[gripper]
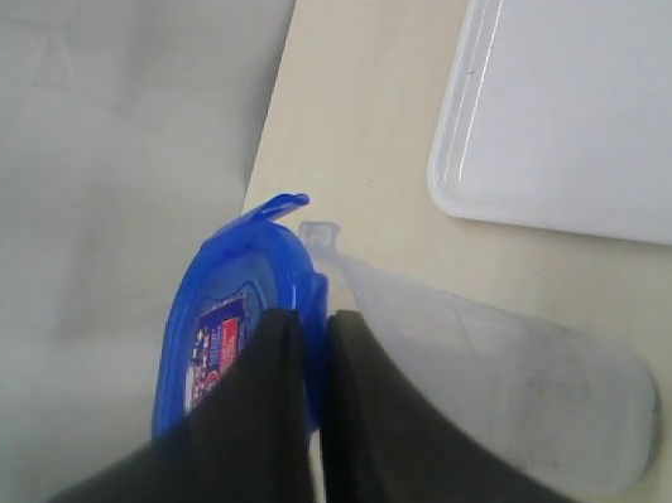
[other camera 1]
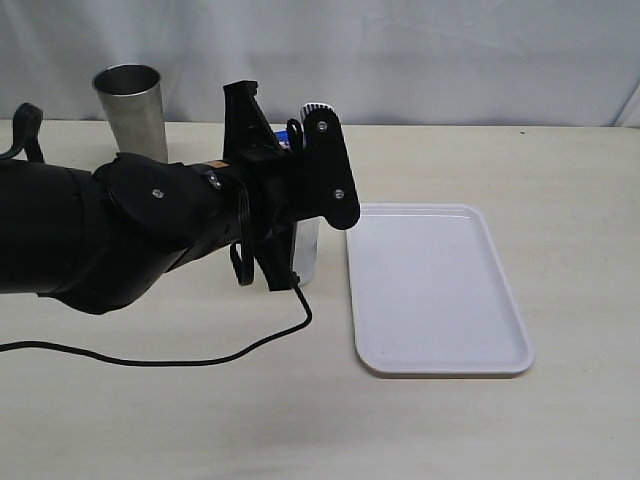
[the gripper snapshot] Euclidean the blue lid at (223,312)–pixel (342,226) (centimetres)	25.5
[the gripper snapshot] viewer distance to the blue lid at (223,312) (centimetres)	17.6
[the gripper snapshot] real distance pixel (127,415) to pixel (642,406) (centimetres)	40.4
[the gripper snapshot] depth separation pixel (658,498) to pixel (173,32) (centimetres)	24.2
